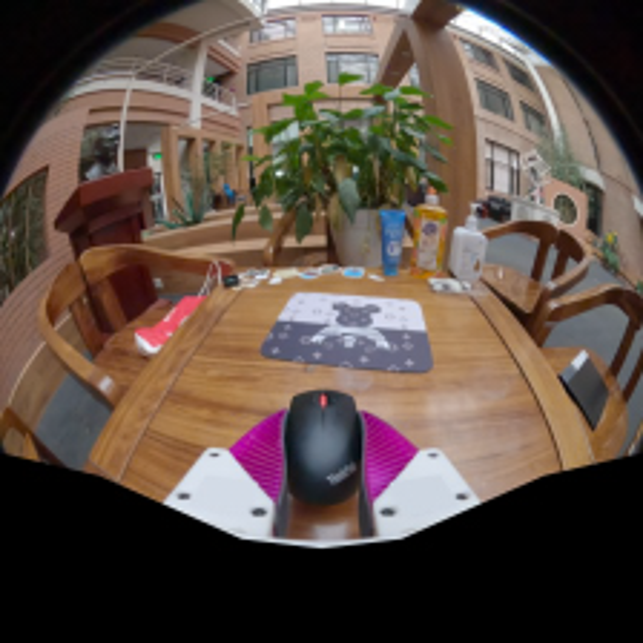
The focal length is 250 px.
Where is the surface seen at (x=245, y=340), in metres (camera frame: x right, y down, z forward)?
(-0.124, 0.031, 0.395)

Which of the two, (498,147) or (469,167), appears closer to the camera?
(469,167)

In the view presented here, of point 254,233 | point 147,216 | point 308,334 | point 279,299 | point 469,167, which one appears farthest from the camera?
point 147,216

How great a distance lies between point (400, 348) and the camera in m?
0.356

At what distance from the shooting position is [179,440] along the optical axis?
22.9cm

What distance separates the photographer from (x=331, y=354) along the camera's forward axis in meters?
0.355

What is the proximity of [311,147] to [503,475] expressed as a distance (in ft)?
3.498

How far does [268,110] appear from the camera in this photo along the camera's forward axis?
3.445 m

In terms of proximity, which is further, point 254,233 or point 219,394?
point 254,233

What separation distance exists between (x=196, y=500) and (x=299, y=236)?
38.33 inches

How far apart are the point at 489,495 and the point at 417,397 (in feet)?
0.513

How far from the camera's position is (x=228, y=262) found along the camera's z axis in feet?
2.655

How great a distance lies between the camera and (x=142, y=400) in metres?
0.273

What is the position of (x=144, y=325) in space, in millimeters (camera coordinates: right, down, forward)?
(-685, 20, 795)

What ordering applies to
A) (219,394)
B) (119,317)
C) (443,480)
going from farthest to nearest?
(119,317), (219,394), (443,480)

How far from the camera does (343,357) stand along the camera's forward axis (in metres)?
0.348

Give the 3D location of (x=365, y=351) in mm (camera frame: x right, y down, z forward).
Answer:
(63, 44, 356)

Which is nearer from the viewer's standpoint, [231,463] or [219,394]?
[231,463]

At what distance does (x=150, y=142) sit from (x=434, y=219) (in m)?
7.193

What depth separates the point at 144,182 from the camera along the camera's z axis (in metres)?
1.109

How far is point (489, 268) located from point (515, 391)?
116.1cm

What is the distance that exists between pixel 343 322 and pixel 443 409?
22.1cm

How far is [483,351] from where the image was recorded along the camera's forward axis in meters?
0.337
